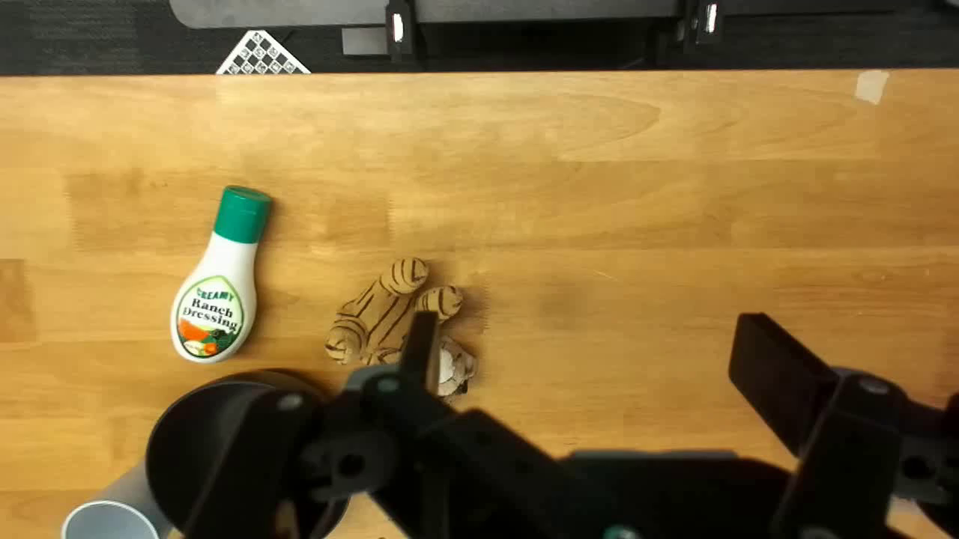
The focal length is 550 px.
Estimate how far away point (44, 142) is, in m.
0.454
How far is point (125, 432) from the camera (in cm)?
52.1
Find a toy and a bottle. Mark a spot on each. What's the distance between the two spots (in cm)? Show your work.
Toy: at (368, 332), depth ≈ 43.9 cm
Bottle: at (214, 302), depth ≈ 44.7 cm
Offset across the image ≈ 12.8 cm
Depth offset = 44.7 - 43.9 = 0.8 cm
Total distance = √(offset across the image² + depth offset²) = √(12.8² + 0.8²) = 12.8 cm
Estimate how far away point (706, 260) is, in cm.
48.6
